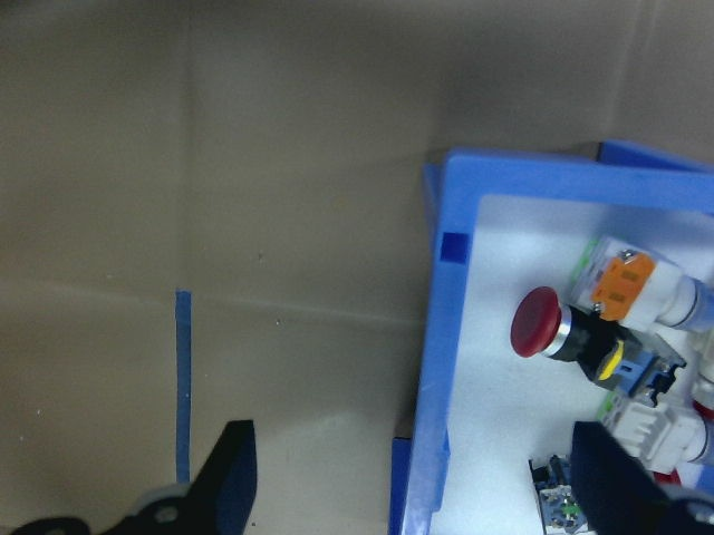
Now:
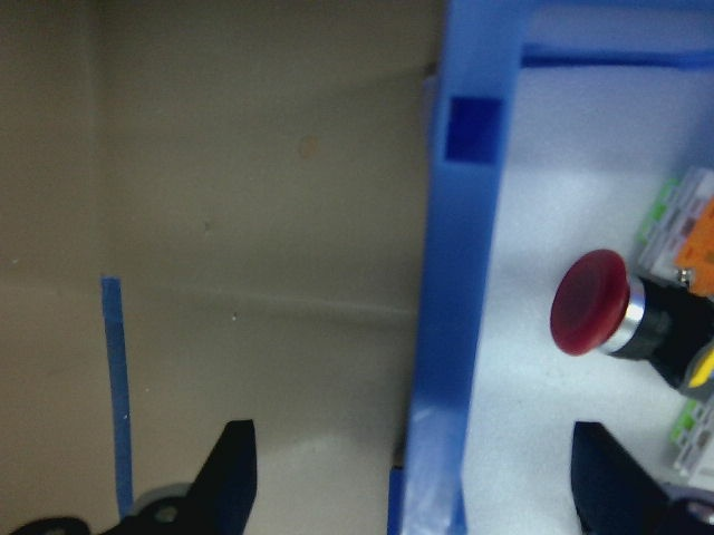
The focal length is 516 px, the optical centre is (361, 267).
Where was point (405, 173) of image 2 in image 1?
[409, 225]
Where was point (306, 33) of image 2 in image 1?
[342, 128]
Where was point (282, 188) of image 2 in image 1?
[321, 234]
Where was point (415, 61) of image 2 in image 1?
[418, 149]
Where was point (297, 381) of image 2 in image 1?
[326, 370]
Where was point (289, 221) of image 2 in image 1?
[325, 256]
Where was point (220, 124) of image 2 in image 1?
[278, 188]
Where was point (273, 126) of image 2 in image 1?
[316, 191]
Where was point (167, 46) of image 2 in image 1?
[244, 134]
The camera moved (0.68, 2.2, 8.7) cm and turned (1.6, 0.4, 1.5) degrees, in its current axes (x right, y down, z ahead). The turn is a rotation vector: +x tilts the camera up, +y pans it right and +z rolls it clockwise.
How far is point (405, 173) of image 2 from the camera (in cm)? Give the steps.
Match in image 1: (409, 225)
Lens distortion: small
Without the rotation = (409, 225) rotated by (-1.6, -0.4, -1.5) degrees = (404, 238)
Parallax in y = 238 - 173 = 65 px
Pixels from centre = 238 - 267 = -29 px
Depth = (focal length · move down - pixels from centre · move ahead) / parallax = (516 · 2.2 - (-29) · 8.7) / 65 = (1135.2 - (-252.3)) / 65 = 1387.5 / 65 = 21.3 cm
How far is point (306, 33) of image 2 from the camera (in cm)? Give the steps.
Match in image 1: (342, 128)
Lens distortion: small
Without the rotation = (342, 128) rotated by (-1.6, -0.4, -1.5) degrees = (335, 144)
Parallax in y = 144 - 33 = 111 px
Pixels from centre = 144 - 267 = -123 px
Depth = (focal length · move down - pixels from centre · move ahead) / parallax = (516 · 2.2 - (-123) · 8.7) / 111 = (1135.2 - (-1070.1)) / 111 = 2205.3 / 111 = 19.9 cm
